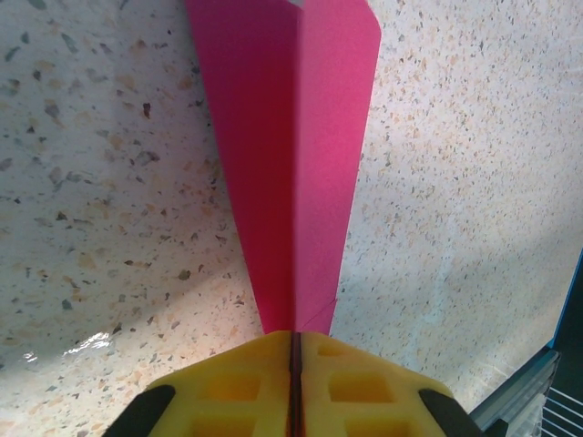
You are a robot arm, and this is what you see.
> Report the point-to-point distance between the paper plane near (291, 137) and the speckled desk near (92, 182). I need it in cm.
about 5.0 centimetres
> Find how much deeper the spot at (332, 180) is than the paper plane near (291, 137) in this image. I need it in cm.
about 2.5 centimetres
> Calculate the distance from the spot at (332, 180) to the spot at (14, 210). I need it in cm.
about 8.3 centimetres
